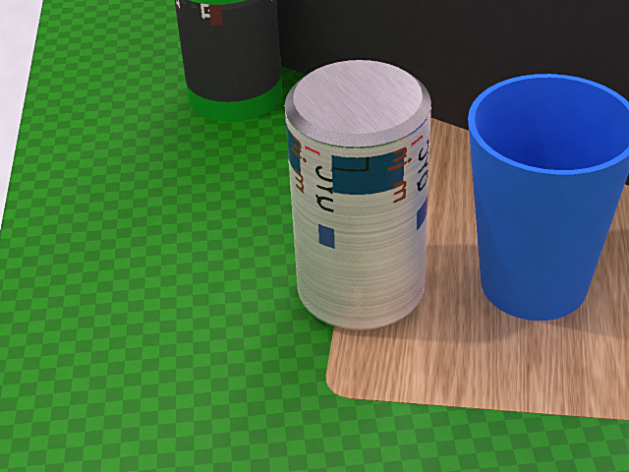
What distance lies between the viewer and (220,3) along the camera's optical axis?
2.118 ft

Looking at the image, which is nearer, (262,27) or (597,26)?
(597,26)

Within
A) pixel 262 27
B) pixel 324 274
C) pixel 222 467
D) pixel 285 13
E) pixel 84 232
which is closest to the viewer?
pixel 222 467

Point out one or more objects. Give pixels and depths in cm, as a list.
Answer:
- cup [540,207]: 50.2 cm

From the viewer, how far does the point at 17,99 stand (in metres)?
2.185

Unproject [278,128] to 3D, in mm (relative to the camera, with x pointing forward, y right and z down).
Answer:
(694, -22, -67)

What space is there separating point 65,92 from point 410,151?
32.1 cm

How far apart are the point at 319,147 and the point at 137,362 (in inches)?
5.92

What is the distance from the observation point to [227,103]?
692mm

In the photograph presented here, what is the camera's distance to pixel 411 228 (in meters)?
0.524

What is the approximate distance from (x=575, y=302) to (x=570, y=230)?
0.198ft

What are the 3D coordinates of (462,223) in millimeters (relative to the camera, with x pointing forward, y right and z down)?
(619, 82, -7)

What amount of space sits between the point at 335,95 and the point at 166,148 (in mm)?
206

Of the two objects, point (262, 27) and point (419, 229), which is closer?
point (419, 229)

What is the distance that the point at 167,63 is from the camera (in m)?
0.754

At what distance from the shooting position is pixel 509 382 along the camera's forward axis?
532 millimetres

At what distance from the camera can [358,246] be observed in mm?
518

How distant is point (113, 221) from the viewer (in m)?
0.633
